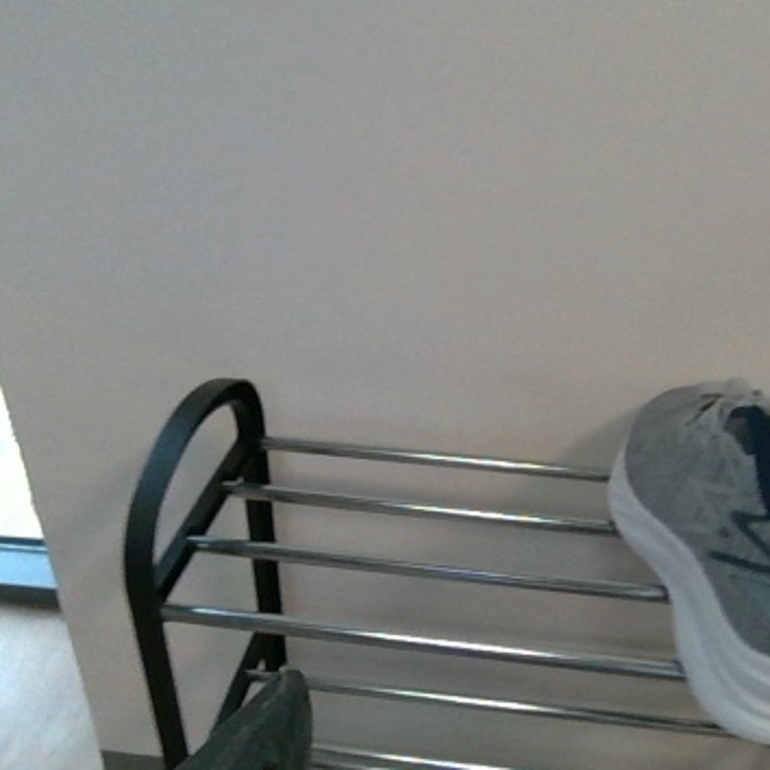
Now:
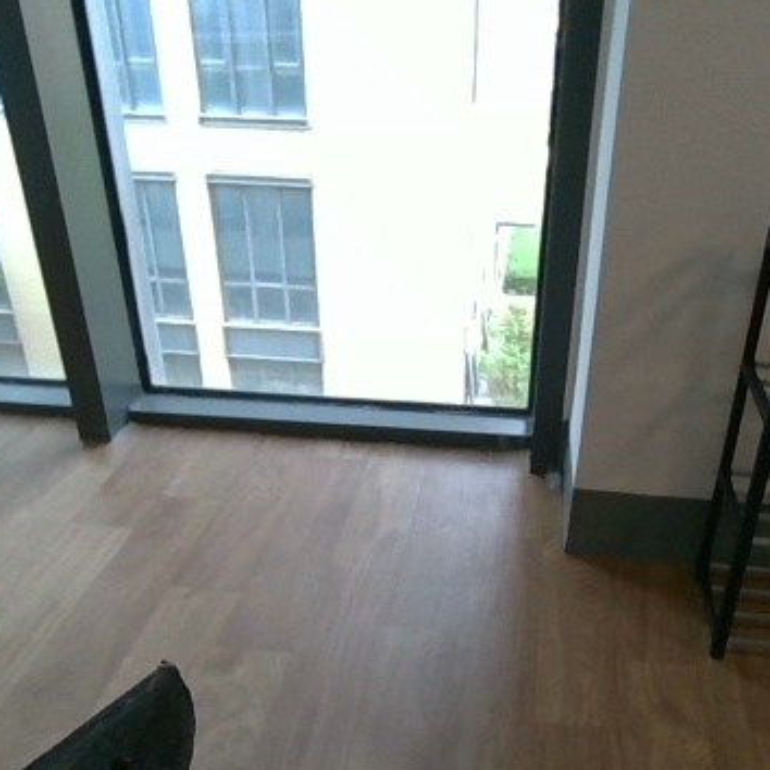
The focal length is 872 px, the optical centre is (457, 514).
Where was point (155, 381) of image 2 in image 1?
hidden
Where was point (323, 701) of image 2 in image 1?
hidden
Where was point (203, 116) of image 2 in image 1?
hidden
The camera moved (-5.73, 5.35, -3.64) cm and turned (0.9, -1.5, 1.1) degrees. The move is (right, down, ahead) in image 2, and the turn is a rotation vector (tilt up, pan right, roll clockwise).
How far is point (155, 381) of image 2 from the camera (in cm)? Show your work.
In image 1: hidden, so can't triangulate
Depth by eye ≈ 175.3 cm
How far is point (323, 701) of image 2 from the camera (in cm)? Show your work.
In image 1: hidden, so can't triangulate
Depth by eye ≈ 94.3 cm
